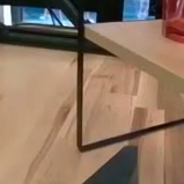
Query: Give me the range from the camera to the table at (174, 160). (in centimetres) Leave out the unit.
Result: 43
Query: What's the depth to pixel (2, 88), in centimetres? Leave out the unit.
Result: 60
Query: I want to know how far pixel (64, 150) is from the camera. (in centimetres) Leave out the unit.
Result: 44
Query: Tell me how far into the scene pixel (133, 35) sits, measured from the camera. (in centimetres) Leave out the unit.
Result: 36
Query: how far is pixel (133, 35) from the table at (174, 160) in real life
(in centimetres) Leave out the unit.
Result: 16
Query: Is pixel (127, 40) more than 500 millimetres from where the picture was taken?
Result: no
